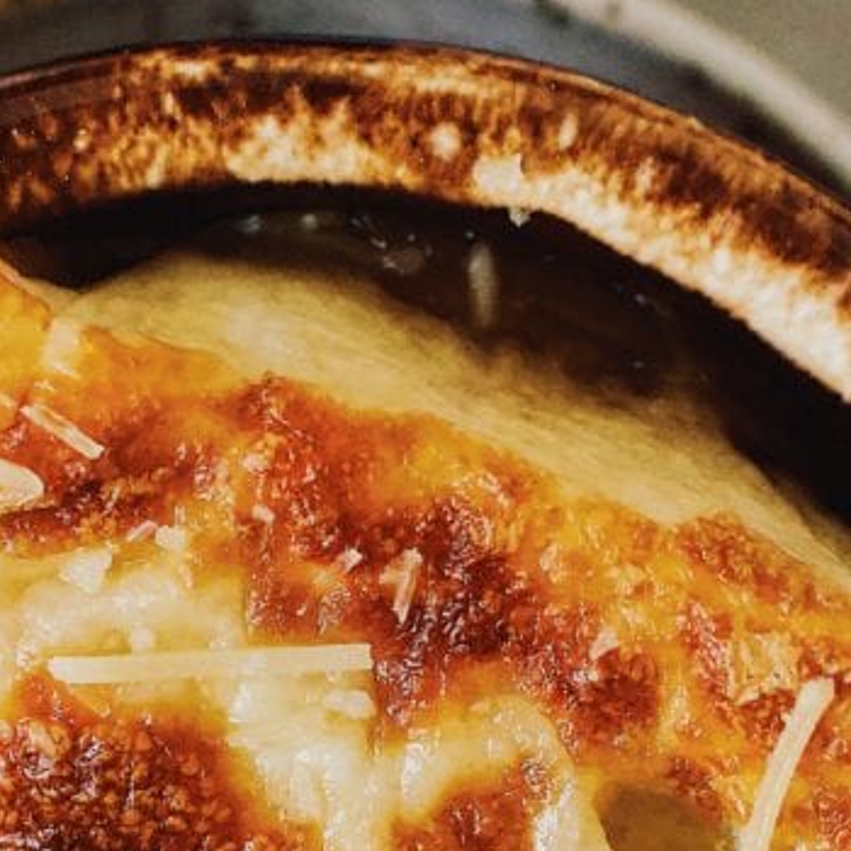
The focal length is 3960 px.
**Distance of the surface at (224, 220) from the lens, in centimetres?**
29.4 cm

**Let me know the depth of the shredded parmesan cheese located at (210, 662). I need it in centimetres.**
26.6 cm

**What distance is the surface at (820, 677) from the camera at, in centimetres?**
26.8 cm

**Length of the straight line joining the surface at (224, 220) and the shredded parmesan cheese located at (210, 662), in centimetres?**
4.3 cm

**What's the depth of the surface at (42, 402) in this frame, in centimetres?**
26.8 cm

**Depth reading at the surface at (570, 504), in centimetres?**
27.0 cm

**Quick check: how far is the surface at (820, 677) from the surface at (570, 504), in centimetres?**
2.1 cm

